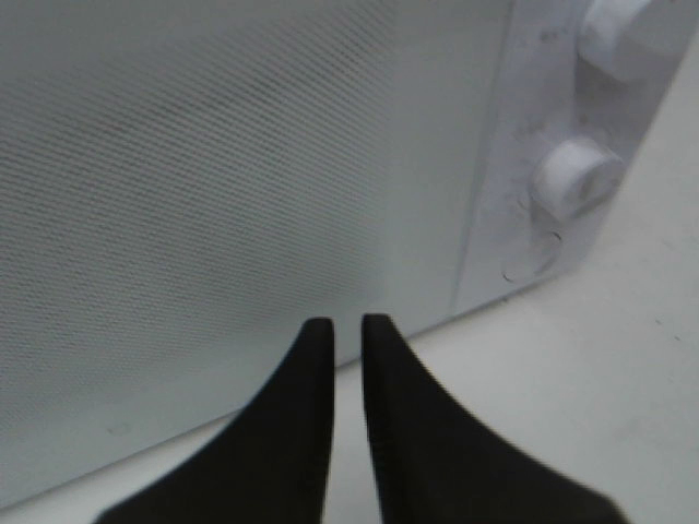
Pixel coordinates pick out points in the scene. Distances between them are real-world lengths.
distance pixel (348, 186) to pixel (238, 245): 4 cm
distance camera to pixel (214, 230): 18 cm
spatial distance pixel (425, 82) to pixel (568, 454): 20 cm
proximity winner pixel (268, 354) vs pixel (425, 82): pixel (425, 82)
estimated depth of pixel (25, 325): 17 cm
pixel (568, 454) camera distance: 26 cm
